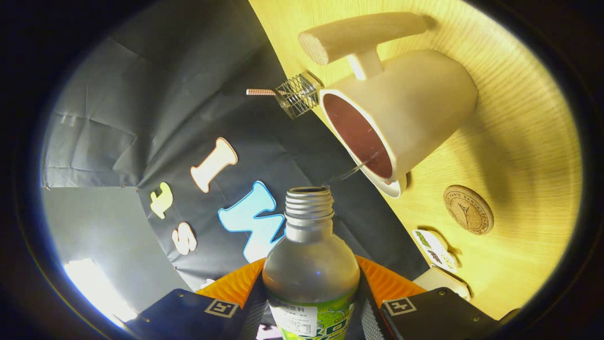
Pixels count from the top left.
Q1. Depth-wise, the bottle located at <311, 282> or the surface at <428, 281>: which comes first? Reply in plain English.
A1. The bottle located at <311, 282>, it seems.

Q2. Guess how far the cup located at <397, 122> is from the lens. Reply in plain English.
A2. Its depth is about 77 mm.

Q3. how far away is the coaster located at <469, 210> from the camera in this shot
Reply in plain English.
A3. Depth: 153 mm.

